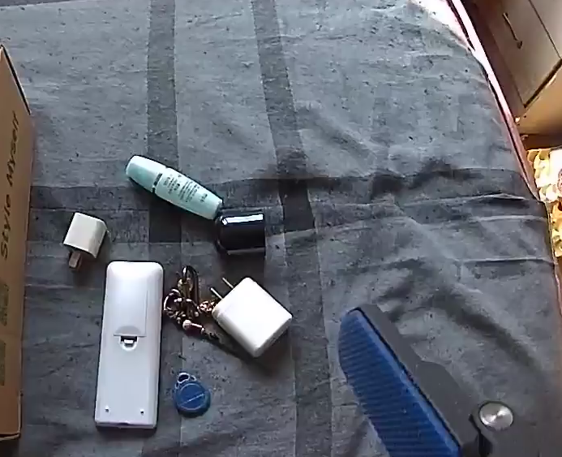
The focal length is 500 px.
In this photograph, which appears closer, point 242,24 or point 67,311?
point 67,311

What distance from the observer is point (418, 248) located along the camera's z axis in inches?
16.99

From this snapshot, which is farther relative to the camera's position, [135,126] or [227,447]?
[135,126]

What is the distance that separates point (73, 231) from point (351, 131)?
0.28m

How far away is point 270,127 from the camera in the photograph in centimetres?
46.9

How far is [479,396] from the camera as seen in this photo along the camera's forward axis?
1.273 ft

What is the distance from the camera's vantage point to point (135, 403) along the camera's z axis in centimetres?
34.8

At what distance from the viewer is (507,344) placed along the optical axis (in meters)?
0.41

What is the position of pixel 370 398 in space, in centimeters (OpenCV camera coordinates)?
(2.3, 4.0, 11.4)

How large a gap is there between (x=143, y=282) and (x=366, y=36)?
0.36 meters

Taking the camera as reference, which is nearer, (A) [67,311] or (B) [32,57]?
(A) [67,311]

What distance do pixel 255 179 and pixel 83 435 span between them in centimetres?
25.9

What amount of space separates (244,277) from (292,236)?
0.05m

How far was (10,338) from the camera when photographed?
0.32 metres

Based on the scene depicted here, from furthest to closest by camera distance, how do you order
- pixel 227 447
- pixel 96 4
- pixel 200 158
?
pixel 96 4
pixel 200 158
pixel 227 447

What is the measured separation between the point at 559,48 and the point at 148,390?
1169mm

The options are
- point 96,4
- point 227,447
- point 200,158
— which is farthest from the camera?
point 96,4

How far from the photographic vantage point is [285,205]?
439mm

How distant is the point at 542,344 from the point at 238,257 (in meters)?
0.30

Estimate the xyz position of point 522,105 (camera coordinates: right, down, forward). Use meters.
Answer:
(0.677, -0.298, 1.222)

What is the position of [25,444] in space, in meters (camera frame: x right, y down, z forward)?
(-0.182, 0.174, 0.323)

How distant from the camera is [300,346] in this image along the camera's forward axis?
0.40m

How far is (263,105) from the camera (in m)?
0.48
